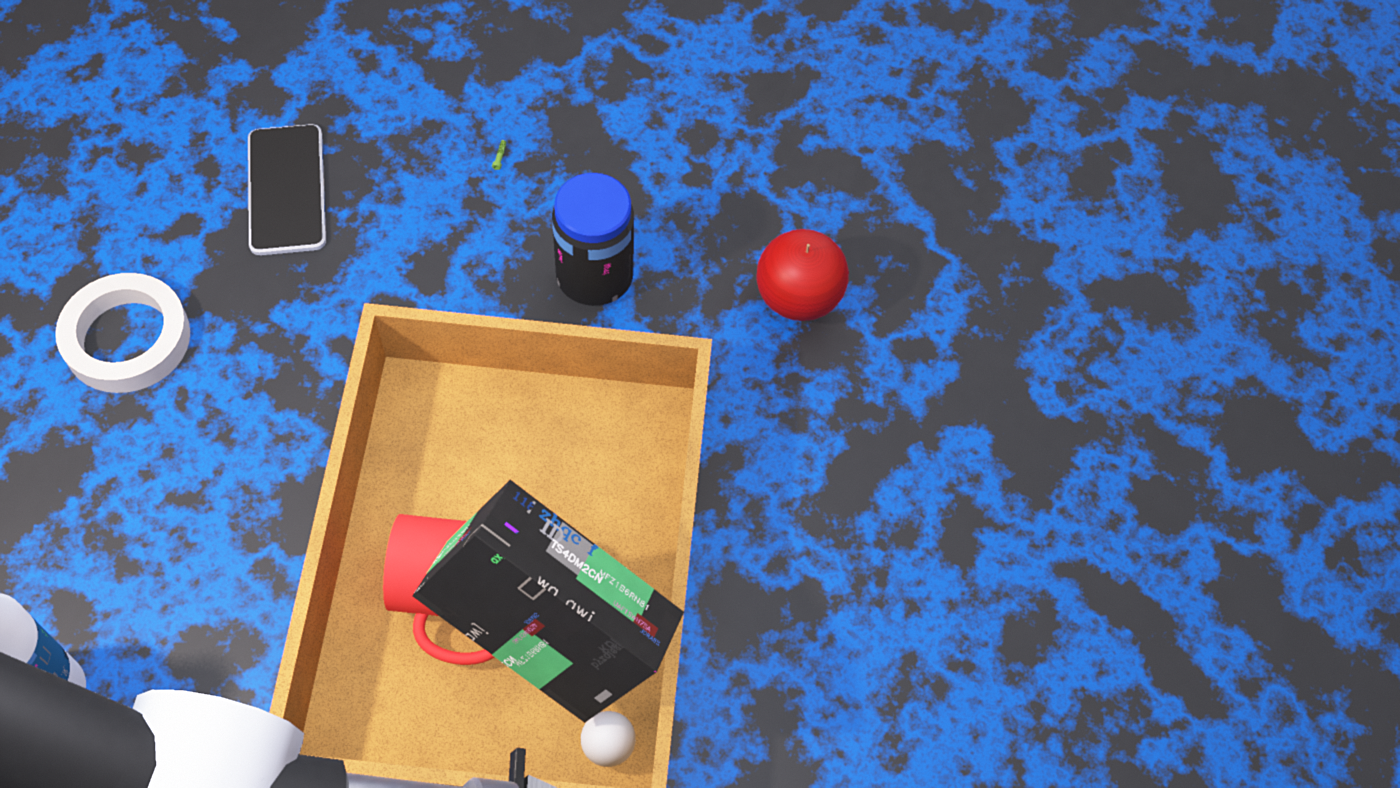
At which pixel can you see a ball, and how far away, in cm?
(608, 739), 116.8 cm

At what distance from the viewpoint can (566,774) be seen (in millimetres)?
1196

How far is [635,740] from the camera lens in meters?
1.188

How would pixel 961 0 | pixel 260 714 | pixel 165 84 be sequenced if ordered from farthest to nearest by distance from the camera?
pixel 961 0
pixel 165 84
pixel 260 714

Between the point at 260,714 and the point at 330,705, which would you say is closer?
the point at 260,714

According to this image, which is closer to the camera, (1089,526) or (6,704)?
(6,704)

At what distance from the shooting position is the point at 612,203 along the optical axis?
51.84 inches

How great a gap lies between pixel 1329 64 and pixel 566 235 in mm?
841

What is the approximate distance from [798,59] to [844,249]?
0.768 ft

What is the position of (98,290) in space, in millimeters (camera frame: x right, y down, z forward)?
(-537, -92, 1360)

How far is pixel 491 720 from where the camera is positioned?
47.77 inches

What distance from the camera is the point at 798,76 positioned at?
154.4 centimetres

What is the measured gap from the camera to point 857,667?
4.106 ft

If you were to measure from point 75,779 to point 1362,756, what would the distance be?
0.985 meters

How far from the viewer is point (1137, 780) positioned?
121.8cm

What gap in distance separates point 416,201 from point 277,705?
0.522 metres

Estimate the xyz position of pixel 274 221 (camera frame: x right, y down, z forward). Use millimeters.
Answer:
(-397, -161, 1422)

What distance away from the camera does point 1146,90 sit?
5.108ft

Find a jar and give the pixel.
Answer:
(593, 239)
